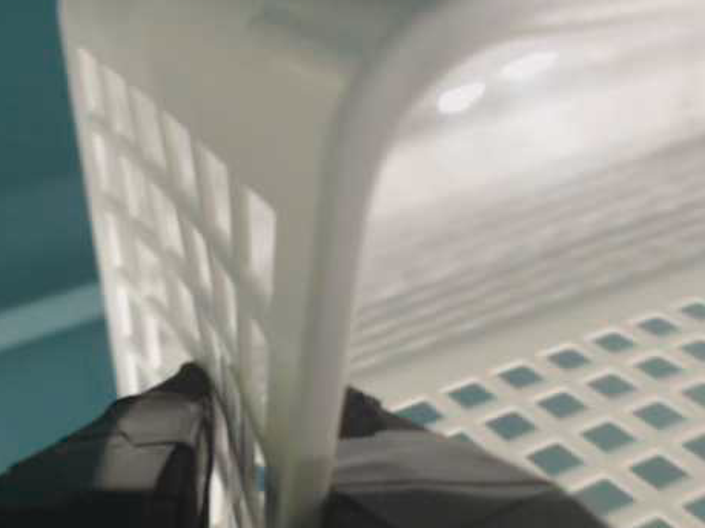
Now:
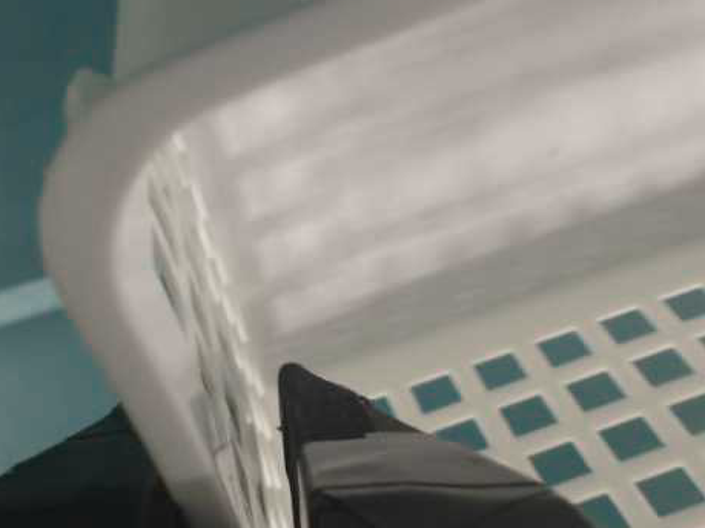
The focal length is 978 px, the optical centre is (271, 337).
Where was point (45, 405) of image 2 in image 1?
out of view
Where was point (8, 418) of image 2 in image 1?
out of view
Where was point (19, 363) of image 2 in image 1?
out of view
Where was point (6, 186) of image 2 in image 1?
out of view
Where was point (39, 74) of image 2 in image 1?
out of view
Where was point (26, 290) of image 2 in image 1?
out of view
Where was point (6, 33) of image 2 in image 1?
out of view
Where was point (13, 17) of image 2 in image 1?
out of view
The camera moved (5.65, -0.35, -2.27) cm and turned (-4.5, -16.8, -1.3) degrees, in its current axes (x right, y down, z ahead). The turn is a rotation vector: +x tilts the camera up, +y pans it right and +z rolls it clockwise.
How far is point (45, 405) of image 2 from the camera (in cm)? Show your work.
Same point in image 1: out of view, so can't triangulate
Estimated depth ≈ 38.0 cm
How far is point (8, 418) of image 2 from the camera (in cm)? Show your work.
Same point in image 1: out of view, so can't triangulate
Estimated depth ≈ 37.9 cm
